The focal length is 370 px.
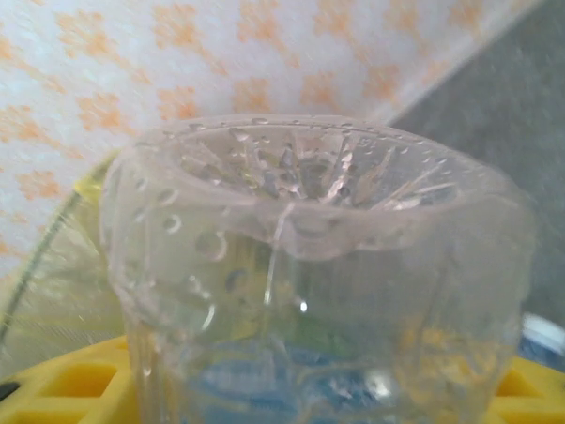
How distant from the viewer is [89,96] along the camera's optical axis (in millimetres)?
435

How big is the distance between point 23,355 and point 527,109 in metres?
0.578

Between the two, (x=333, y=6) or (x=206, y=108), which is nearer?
(x=333, y=6)

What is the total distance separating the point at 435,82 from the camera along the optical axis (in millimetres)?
510

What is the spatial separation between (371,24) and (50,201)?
49.9 centimetres

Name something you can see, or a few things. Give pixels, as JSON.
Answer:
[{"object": "blue label", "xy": [257, 388]}]

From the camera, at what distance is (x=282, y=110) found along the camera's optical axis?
51.5 cm

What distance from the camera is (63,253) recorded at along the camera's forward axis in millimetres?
389

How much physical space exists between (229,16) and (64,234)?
300 millimetres

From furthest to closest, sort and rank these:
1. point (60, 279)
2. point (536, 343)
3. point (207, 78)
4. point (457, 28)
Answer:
point (457, 28) > point (207, 78) > point (60, 279) > point (536, 343)

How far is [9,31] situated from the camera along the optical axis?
0.371 metres

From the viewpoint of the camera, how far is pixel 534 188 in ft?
1.199

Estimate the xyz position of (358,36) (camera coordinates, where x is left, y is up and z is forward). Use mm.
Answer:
(-98, 228, 469)

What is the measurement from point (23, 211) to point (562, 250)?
65.2 cm

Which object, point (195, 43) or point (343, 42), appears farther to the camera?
point (343, 42)

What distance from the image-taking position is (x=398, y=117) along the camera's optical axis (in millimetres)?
522

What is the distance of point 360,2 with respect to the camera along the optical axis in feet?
1.442

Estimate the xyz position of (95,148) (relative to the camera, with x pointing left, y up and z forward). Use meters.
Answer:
(0.246, 0.083, 0.483)
